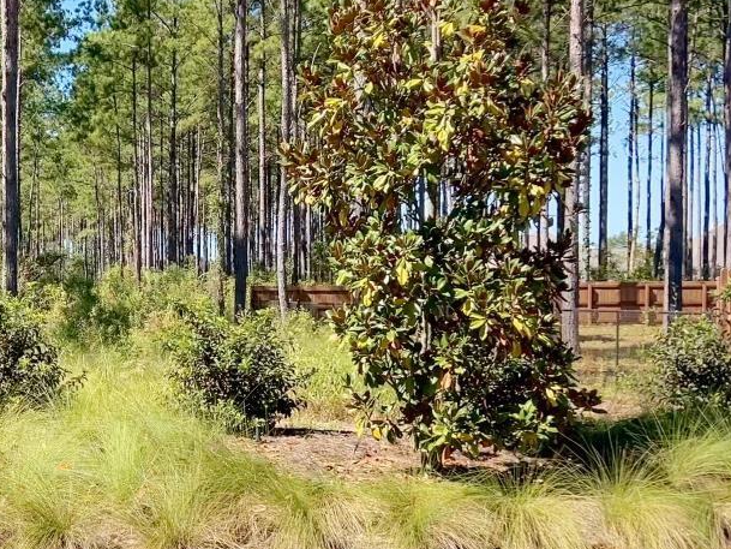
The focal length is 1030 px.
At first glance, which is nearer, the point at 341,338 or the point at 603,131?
the point at 341,338

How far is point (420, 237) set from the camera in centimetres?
913

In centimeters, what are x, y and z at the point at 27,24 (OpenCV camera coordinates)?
(-1051, -775, 3181)

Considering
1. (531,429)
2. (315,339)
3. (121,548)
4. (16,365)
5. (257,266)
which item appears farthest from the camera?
(257,266)

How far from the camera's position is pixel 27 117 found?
4184 cm

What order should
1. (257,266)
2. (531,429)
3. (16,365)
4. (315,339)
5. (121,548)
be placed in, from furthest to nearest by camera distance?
(257,266) → (315,339) → (16,365) → (531,429) → (121,548)

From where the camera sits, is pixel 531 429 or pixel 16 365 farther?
pixel 16 365

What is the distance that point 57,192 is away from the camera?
6261 centimetres

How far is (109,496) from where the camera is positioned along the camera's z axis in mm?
7786

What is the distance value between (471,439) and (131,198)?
55.1m

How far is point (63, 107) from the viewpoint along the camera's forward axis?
121 ft

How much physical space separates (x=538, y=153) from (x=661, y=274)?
1437 inches

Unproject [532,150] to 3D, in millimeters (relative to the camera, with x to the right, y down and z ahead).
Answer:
(1400, -1037, 8891)

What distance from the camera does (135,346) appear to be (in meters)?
16.0

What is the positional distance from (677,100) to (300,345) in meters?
14.1

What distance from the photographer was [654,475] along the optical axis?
9.12 m

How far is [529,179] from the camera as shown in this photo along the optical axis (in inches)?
350

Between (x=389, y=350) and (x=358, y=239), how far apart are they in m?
1.01

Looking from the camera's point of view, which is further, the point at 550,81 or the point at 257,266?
the point at 257,266

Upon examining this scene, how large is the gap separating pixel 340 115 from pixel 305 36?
29367mm

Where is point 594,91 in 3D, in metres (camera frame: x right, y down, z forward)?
(10.57, -8.41, 49.15)

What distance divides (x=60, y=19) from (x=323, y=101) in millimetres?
25768

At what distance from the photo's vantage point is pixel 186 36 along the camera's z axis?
36.8 meters
